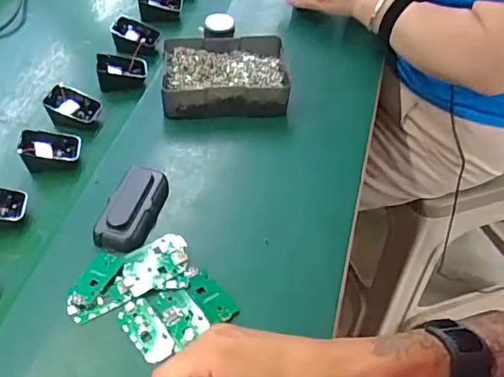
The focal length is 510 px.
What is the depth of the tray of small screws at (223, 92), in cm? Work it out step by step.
Edge pixels: (161, 82), (289, 78)
Real size ≈ 16.7 cm
Apparent size = sqrt((289 - 161)^2 + (82 - 78)^2) = 128 px
Distance = focal length * real size / apparent size = 510 * 16.7 / 128 = 66.5 cm
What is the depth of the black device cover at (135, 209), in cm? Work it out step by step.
Edge pixels: (154, 170), (110, 252)
Real size ≈ 10.0 cm
Apparent size = sqrt((154 - 110)^2 + (252 - 170)^2) = 93 px
Distance = focal length * real size / apparent size = 510 * 10.0 / 93 = 54.8 cm
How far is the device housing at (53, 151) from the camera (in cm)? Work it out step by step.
Edge pixels: (17, 150), (80, 150)
Real size ≈ 7.6 cm
Apparent size = 80 - 17 = 63 px
Distance = focal length * real size / apparent size = 510 * 7.6 / 63 = 61.5 cm
